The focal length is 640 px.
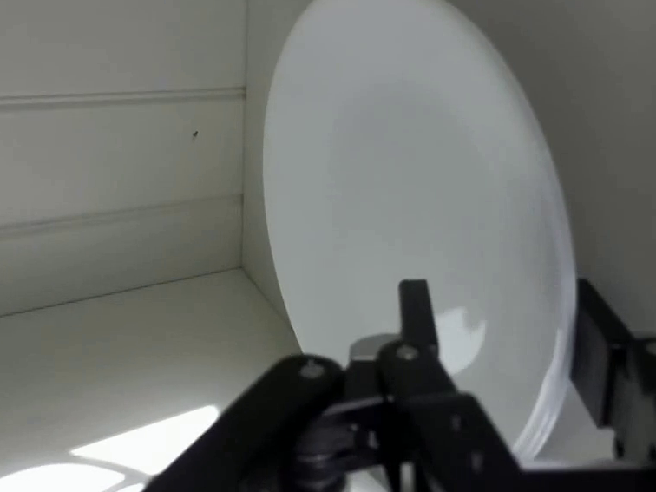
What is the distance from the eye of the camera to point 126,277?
36.0 cm

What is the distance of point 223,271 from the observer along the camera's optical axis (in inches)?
15.36

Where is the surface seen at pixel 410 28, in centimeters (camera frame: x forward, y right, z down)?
(18.6, 2.5, -6.4)

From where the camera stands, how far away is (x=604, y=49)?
145mm

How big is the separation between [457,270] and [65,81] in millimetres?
204

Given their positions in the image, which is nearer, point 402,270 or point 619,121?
point 619,121

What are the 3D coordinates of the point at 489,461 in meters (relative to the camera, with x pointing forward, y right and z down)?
(0.087, 0.022, 0.030)

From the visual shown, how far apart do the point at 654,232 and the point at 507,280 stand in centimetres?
4.8

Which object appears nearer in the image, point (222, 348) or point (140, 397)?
point (140, 397)

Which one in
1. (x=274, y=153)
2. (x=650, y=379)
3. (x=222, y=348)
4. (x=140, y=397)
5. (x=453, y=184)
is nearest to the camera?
(x=650, y=379)

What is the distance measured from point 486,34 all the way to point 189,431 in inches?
8.00

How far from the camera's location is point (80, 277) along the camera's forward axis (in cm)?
34.6

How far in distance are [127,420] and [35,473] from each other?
40 millimetres

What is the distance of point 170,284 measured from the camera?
37.4cm

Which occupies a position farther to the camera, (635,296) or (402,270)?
(402,270)

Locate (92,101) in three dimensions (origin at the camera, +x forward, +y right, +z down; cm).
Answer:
(30.7, -11.0, -6.8)

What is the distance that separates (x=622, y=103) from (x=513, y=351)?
7.6cm

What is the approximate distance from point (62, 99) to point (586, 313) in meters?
0.253

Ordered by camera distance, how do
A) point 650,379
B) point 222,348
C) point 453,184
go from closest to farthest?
1. point 650,379
2. point 453,184
3. point 222,348

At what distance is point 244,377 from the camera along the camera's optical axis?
1.028 ft

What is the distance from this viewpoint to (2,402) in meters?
0.285

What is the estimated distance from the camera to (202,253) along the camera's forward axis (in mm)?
377

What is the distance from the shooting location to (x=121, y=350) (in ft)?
1.055
